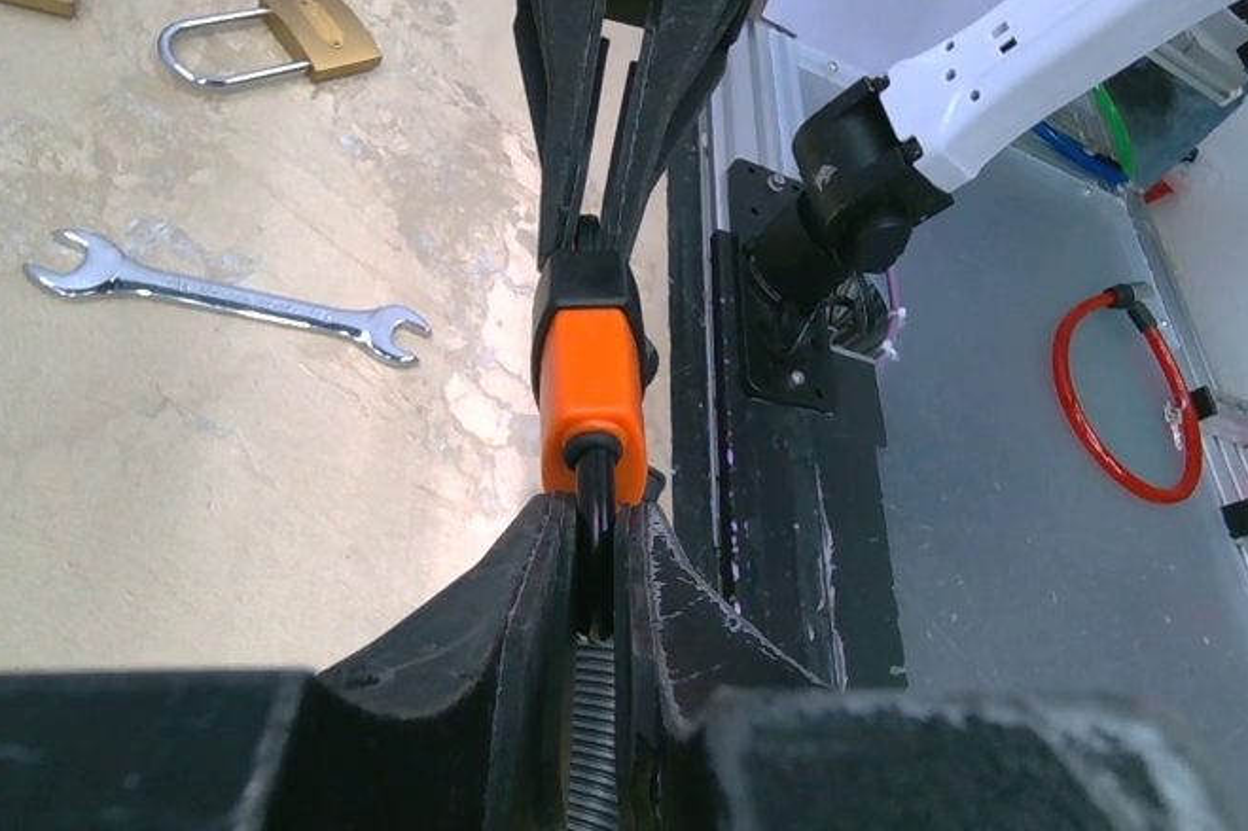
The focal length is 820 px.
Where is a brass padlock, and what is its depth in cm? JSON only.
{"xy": [326, 40], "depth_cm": 47.0}
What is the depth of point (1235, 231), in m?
2.530
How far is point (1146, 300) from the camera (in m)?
0.816
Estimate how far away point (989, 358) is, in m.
0.656
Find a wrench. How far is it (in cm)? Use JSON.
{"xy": [108, 273], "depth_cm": 36.3}
